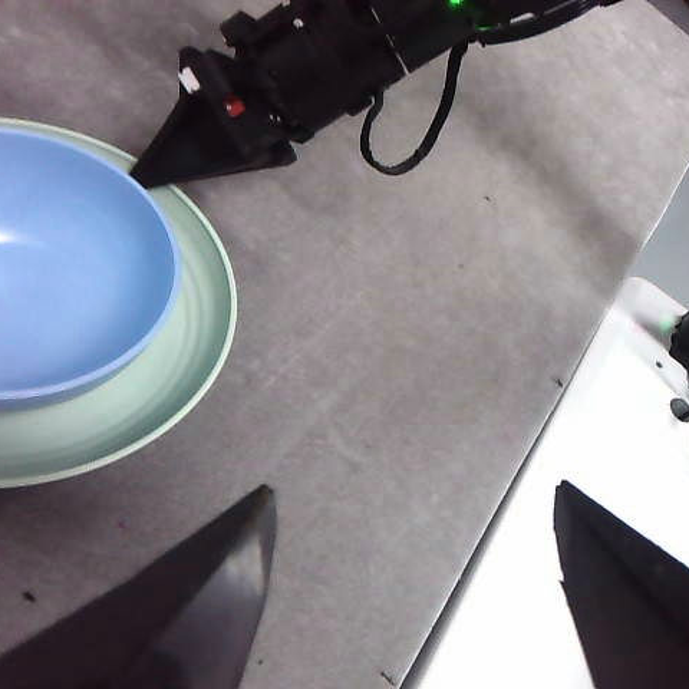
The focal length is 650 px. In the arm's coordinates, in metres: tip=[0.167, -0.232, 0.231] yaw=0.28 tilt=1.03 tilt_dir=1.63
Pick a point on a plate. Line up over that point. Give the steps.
Plate: pixel (190, 346)
Spot straight below the gripper: (250, 685)
Offset right in the image ≈ -0.056 m
Offset up in the image ≈ 0.148 m
Image right, in the arm's axes = (cos(yaw), sin(yaw)) = (cos(0.28), sin(0.28)) = (0.961, 0.276)
Image up, in the arm's axes = (-sin(yaw), cos(yaw)) = (-0.276, 0.961)
Move = offset right · image right + offset up · image up = -0.056 · (0.961, 0.276) + 0.148 · (-0.276, 0.961) = (-0.095, 0.127) m
Target = tip + move = (0.167, -0.232) + (-0.095, 0.127) = (0.072, -0.105) m
Length of the move = √((-0.095)² + 0.127²) = 0.159 m
Lined up already (within 0.02 m)? 0.159 ≥ 0.02, so no
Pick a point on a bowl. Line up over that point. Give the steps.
Bowl: pixel (35, 259)
Spot straight below the gripper: (250, 685)
Offset right in the image ≈ -0.135 m
Offset up in the image ≈ 0.175 m
Image right, in the arm's axes = (cos(yaw), sin(yaw)) = (cos(0.28), sin(0.28)) = (0.961, 0.276)
Image up, in the arm's axes = (-sin(yaw), cos(yaw)) = (-0.276, 0.961)
Move = offset right · image right + offset up · image up = -0.135 · (0.961, 0.276) + 0.175 · (-0.276, 0.961) = (-0.178, 0.131) m
Target = tip + move = (0.167, -0.232) + (-0.178, 0.131) = (-0.011, -0.101) m
Length of the move = √((-0.178)² + 0.131²) = 0.221 m
Lined up already (within 0.02 m)? 0.221 ≥ 0.02, so no
